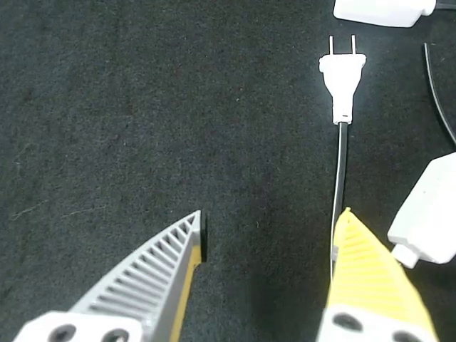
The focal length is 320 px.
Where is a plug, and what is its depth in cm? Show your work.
Position in the image: (340, 69)
Edge pixels: (324, 75), (358, 83)
Size in the image = √((358 − 324)² + (83 − 75)²) = 35 px
Actual size ≈ 1.9 cm
Depth = focal length × actual size / size in the image = 320 × 1.9 / 35 = 17.4 cm
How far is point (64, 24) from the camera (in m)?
0.216
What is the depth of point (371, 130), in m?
0.180
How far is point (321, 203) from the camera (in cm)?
16.9
